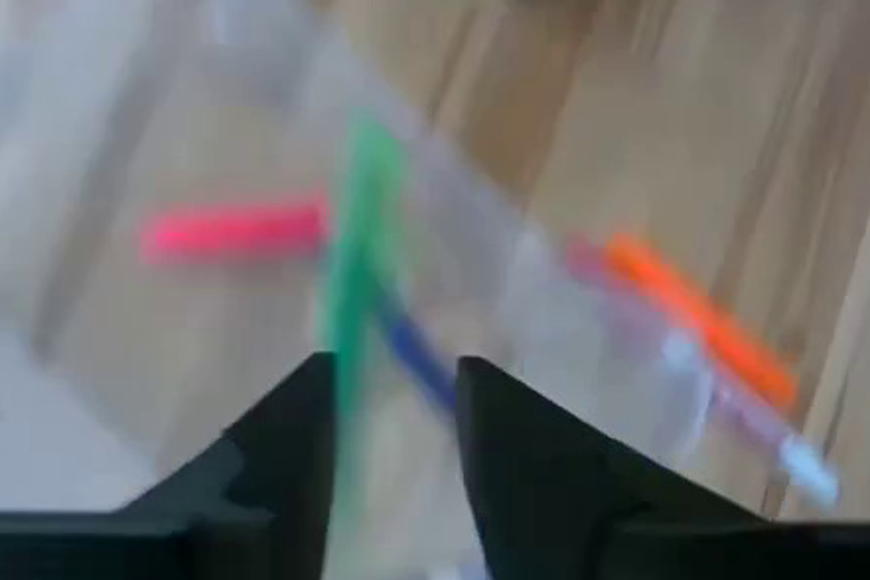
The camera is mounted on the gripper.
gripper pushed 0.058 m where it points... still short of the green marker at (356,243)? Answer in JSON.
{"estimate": true}

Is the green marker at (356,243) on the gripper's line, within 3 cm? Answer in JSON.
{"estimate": true}

